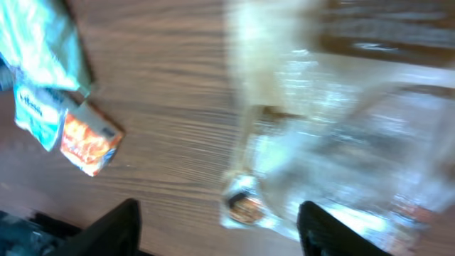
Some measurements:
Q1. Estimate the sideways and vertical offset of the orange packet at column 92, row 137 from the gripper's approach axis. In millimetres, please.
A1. 137 millimetres to the left and 37 millimetres down

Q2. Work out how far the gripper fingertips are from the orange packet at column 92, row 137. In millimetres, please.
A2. 197 millimetres

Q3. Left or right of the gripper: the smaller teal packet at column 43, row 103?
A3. Left

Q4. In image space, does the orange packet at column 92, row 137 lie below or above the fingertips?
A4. Above

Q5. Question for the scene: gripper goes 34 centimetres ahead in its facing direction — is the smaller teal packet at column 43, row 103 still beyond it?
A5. No

